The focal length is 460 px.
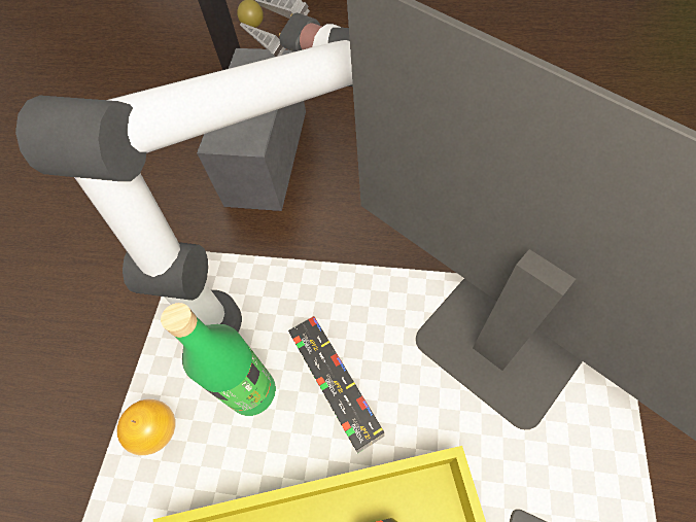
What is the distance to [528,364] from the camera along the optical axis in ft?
2.301

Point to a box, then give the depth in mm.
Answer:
(337, 385), 679 mm

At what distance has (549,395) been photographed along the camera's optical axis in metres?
0.677

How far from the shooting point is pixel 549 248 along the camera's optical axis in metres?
0.473

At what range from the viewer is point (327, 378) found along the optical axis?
2.249ft

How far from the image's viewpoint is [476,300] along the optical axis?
76.0 centimetres

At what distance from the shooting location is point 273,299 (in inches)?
31.34

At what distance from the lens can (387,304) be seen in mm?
777

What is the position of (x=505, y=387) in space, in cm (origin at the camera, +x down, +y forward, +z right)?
(19.0, 68.7, 23.5)

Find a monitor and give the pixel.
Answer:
(577, 218)

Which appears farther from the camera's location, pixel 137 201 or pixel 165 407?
pixel 165 407

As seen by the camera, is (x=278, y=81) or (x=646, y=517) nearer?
(x=278, y=81)

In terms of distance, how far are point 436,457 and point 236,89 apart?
0.502 metres

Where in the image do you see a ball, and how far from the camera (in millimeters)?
(250, 12), 774 millimeters

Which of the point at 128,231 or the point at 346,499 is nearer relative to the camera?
the point at 128,231

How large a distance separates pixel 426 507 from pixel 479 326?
0.905 ft

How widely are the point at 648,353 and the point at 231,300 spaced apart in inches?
22.83

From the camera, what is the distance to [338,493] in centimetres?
63.8

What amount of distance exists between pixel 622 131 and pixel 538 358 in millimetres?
457

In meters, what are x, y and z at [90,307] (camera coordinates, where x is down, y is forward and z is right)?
(0.162, 1.618, -0.896)
